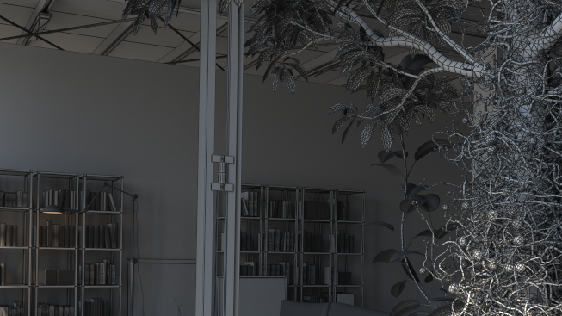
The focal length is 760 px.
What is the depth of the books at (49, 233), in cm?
864.1
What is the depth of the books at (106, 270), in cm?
894.8
